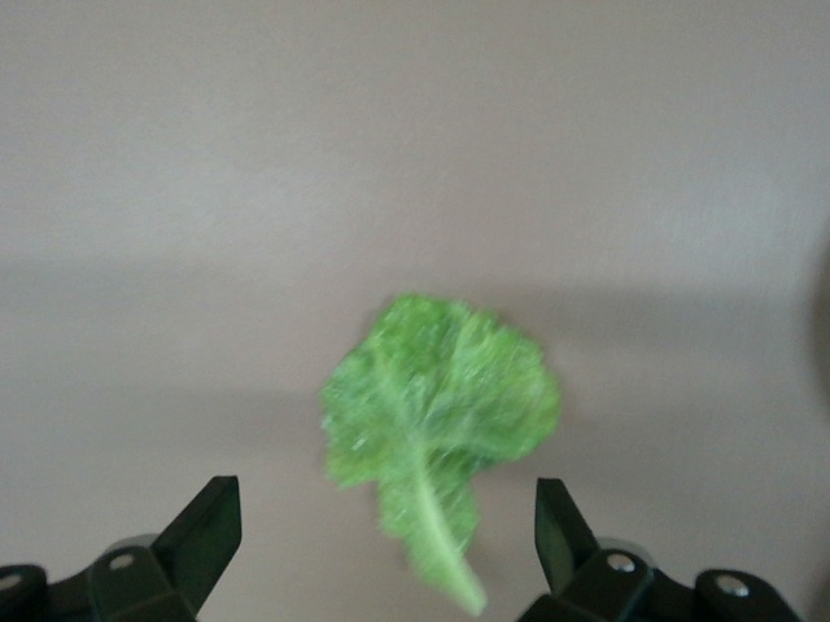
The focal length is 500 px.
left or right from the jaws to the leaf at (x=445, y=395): Right.
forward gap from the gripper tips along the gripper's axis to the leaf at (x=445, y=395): 4 inches.
